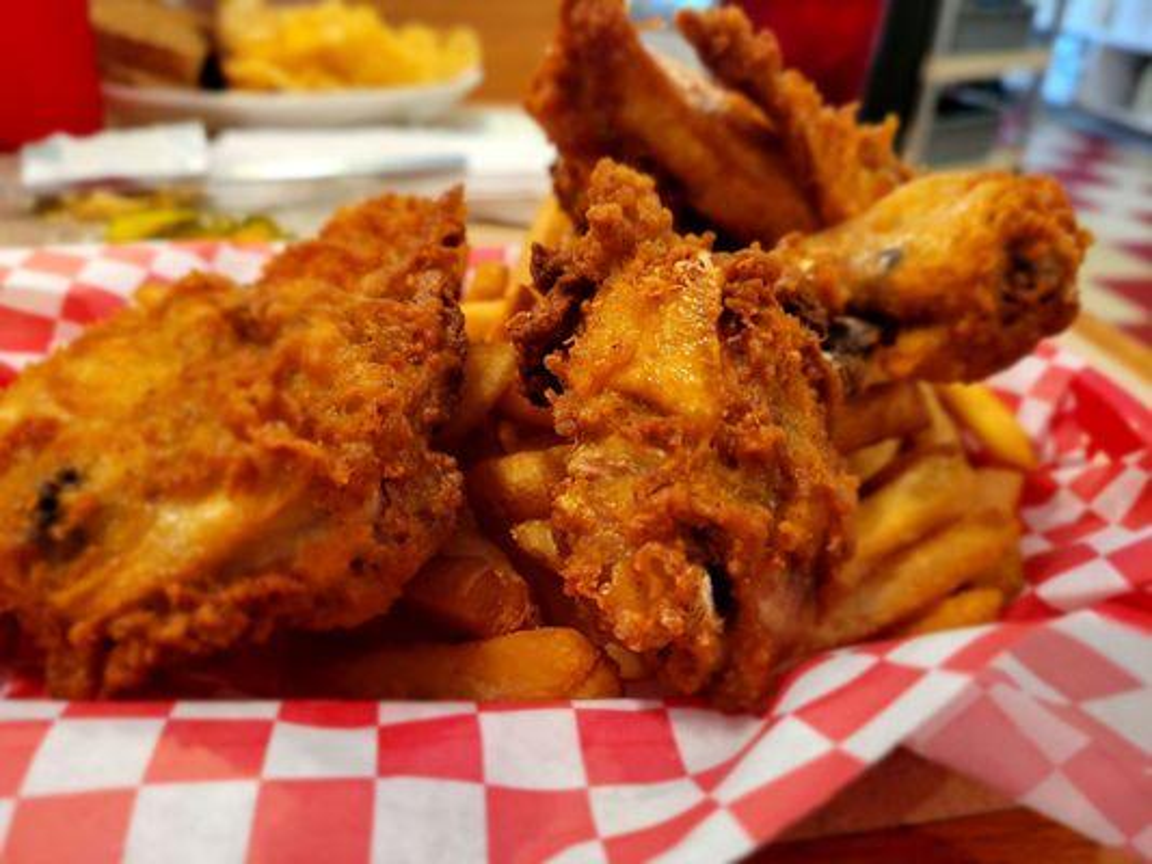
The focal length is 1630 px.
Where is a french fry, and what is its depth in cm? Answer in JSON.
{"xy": [478, 670], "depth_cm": 35.4}
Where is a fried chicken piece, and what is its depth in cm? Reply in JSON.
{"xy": [684, 446], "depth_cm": 32.4}
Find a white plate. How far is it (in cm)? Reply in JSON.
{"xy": [286, 104], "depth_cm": 85.4}
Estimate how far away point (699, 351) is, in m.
0.335
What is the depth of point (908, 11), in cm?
120.7
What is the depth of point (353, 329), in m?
0.363
